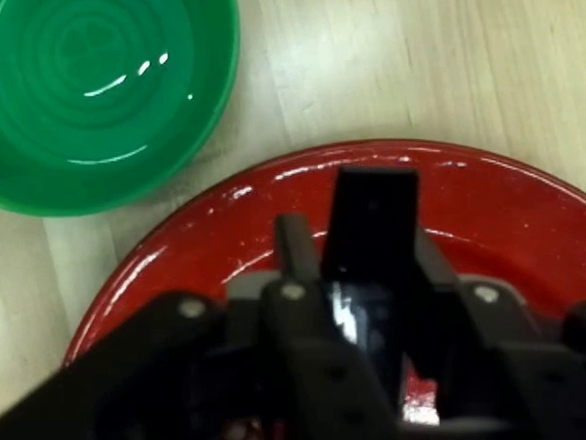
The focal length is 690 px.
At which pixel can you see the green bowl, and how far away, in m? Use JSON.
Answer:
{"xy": [88, 47], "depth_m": 0.261}

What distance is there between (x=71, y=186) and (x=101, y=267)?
0.158 ft

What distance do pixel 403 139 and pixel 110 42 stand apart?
119mm

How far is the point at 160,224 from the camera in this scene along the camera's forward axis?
256 millimetres

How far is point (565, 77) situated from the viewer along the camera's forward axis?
10.97 inches

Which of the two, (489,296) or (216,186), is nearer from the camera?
(489,296)

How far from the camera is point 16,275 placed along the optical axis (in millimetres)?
283

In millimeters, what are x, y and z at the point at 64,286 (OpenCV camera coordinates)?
(-97, 28, 284)

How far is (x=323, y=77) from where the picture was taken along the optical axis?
0.911ft

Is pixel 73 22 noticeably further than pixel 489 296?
Yes

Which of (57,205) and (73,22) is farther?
(73,22)

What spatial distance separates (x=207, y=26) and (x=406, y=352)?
0.476 feet

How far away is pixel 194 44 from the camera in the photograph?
260 mm

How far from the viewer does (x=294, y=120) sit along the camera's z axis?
279mm

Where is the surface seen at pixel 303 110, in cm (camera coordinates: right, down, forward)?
(0.4, -4.4, 27.9)

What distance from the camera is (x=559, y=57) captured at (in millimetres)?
278

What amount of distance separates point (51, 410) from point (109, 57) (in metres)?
0.197

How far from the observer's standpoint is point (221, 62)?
0.757ft
